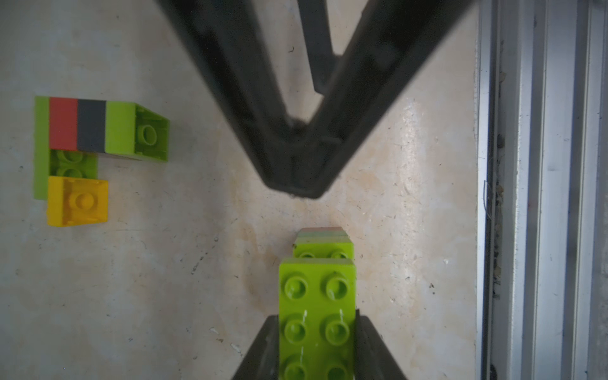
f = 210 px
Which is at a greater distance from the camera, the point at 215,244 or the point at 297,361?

The point at 215,244.

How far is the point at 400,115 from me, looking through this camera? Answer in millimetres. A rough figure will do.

160 mm.

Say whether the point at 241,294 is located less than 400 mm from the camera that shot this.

Yes.

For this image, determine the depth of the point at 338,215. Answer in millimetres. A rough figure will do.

162 mm.

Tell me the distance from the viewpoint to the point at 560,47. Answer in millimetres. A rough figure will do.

154 mm.

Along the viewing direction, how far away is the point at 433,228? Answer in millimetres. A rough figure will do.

162 mm.

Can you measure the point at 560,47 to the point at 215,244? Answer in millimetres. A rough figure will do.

289 mm.

